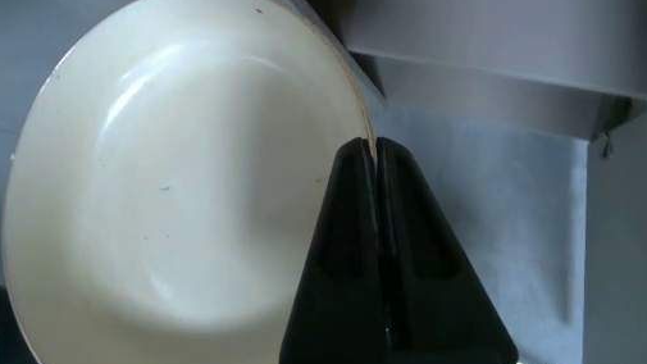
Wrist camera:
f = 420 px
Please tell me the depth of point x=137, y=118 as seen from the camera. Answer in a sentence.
The distance from the camera to point x=137, y=118 comes out to 179 millimeters.
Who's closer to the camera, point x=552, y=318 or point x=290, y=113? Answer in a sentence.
From the camera's viewpoint, the closer of point x=552, y=318 and point x=290, y=113 is point x=290, y=113.
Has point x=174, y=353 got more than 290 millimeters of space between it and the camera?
nope
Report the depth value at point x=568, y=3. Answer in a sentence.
The range from the camera to point x=568, y=3 is 473 millimeters.
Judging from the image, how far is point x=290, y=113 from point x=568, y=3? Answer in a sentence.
The distance from point x=290, y=113 to point x=568, y=3 is 478 millimeters.
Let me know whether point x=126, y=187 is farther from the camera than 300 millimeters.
nope
